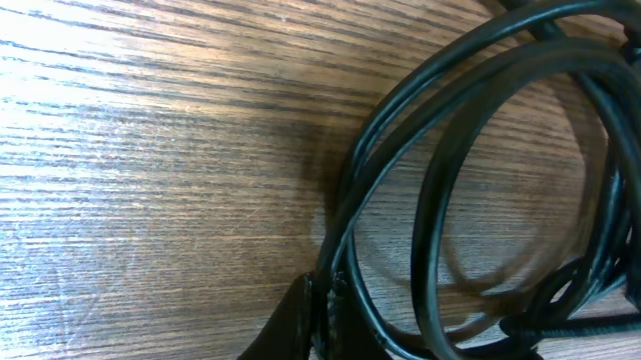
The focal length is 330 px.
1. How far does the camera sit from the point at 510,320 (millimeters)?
About 135 millimeters from the camera.
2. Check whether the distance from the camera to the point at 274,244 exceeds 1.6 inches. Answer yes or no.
Yes.
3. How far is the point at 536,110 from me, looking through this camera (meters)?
Looks like 0.110 meters.
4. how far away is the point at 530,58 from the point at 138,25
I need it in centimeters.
Roughly 9.3 centimeters in a straight line.
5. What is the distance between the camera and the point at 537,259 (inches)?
Roughly 5.2 inches from the viewpoint.
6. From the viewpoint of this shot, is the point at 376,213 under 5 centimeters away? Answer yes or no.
No.
